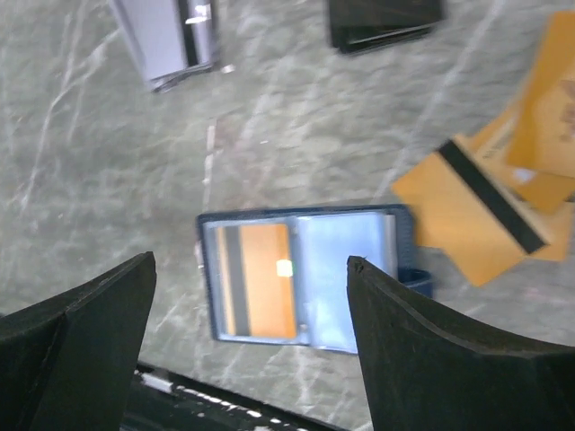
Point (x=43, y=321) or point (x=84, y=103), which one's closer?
The closer one is point (x=43, y=321).
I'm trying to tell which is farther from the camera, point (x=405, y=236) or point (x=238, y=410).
It would be point (x=238, y=410).
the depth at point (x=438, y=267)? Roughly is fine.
I'd say 26 cm.
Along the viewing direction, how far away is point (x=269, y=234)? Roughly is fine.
It's roughly 28 cm from the lens.
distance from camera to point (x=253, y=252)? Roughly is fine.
Approximately 28 cm.
